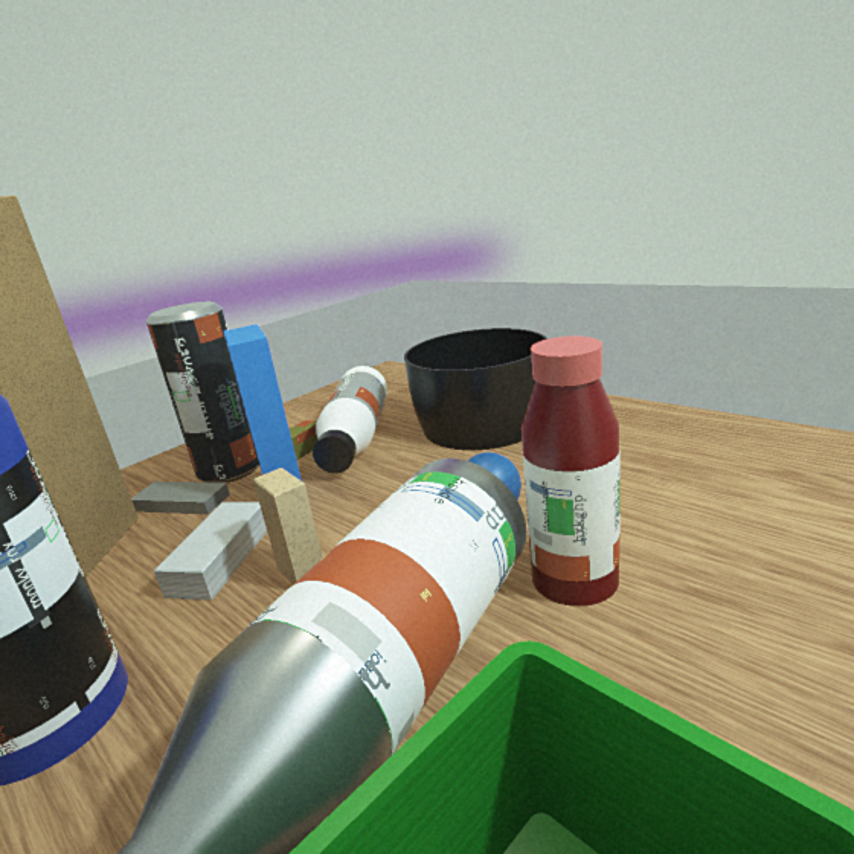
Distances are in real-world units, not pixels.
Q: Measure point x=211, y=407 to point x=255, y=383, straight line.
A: 88 mm
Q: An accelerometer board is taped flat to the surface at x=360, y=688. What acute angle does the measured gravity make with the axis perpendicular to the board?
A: 55°
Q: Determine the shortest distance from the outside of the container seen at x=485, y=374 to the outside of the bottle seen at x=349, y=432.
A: 30 mm
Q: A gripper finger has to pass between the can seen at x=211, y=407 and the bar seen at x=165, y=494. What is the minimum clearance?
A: 11 mm
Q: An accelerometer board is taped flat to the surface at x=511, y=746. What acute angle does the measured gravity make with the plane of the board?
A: 0°
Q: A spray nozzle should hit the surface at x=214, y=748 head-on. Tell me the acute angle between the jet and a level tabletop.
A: 62°
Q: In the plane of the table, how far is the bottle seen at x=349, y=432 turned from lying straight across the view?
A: 87°
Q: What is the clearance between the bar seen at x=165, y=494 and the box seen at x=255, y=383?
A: 28 mm
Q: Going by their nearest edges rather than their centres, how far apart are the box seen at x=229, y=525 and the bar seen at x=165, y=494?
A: 31 mm
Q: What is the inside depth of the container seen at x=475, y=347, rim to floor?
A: 61 mm
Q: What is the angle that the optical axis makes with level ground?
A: 23°
